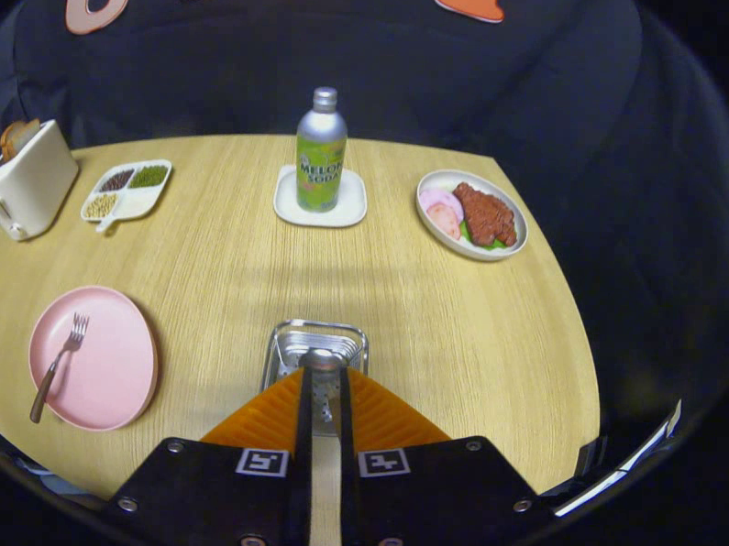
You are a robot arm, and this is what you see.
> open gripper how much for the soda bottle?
0.058 meters
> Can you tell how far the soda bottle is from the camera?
0.334 meters
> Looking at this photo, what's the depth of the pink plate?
0.248 meters
